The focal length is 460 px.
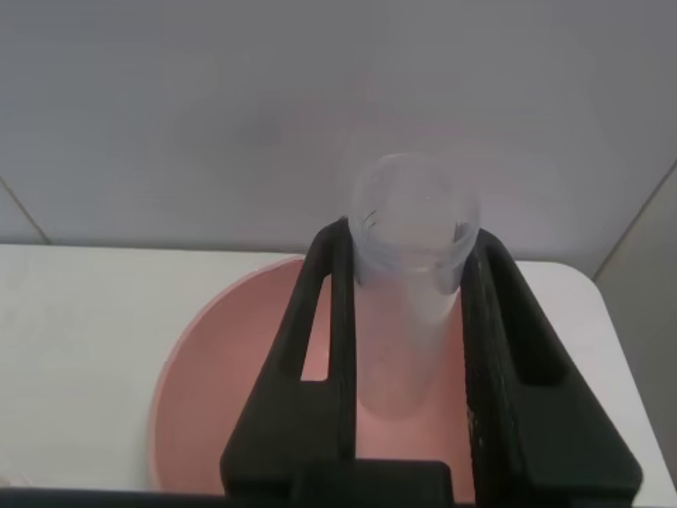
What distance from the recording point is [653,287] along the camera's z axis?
0.343 meters

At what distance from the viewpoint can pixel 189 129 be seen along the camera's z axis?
0.834ft

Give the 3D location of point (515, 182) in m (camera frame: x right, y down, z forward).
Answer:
(0.108, -0.043, 0.272)

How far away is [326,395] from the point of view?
78 mm

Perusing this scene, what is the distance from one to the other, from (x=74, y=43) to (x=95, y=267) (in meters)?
0.150

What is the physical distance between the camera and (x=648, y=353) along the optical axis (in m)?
0.426

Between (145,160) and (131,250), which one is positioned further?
(131,250)

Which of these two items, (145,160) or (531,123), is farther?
(145,160)

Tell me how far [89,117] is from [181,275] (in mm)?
110

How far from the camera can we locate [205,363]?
0.685ft

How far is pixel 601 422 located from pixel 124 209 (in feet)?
0.989

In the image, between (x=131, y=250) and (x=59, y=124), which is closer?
(x=59, y=124)

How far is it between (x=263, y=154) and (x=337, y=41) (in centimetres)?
7.9

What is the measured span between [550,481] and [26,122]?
0.296 metres

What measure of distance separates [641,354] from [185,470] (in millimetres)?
434

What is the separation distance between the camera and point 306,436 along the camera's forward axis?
0.071 meters

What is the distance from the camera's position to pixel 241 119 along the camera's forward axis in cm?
24.8

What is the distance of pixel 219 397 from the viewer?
216 mm

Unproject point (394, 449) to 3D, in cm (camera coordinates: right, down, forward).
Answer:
(2.8, 9.9, 22.8)

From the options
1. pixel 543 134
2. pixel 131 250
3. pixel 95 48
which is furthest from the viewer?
pixel 131 250

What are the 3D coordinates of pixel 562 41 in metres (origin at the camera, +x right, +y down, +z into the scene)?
(0.104, -0.099, 0.206)

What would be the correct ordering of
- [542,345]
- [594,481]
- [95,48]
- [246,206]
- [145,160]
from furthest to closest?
1. [246,206]
2. [145,160]
3. [95,48]
4. [542,345]
5. [594,481]

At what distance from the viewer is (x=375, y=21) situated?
0.672 feet
